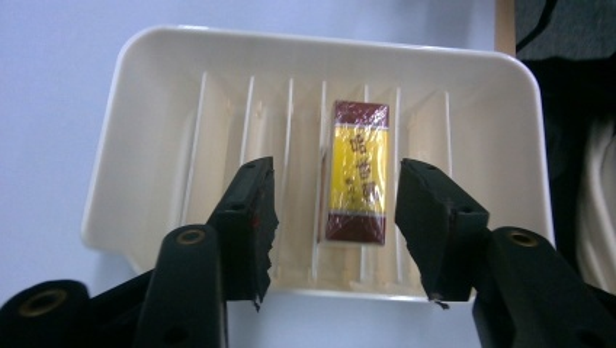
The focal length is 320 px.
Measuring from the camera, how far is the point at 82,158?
0.254 m

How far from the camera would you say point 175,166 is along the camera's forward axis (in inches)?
9.15

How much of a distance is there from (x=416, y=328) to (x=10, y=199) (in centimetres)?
32.6

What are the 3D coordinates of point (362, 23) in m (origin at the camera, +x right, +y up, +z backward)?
(0.051, 0.141, -0.293)

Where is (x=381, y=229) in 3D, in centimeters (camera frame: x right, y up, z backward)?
(2.5, -1.9, -10.6)

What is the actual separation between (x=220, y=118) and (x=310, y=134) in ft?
0.238

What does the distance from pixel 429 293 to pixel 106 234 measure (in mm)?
158

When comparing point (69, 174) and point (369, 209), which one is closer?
point (369, 209)

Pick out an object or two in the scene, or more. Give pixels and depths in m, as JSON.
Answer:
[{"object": "box", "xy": [356, 171], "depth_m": 0.124}]

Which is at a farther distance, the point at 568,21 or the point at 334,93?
the point at 568,21

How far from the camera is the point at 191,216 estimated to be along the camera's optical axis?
18.5cm

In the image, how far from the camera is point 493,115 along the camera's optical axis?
0.666ft

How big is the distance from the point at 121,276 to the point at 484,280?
0.247 m

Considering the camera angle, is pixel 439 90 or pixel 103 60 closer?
pixel 439 90

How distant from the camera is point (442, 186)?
0.283 ft

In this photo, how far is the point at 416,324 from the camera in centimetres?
23.1

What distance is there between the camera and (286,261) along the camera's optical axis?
0.774ft

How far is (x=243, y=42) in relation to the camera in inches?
7.18
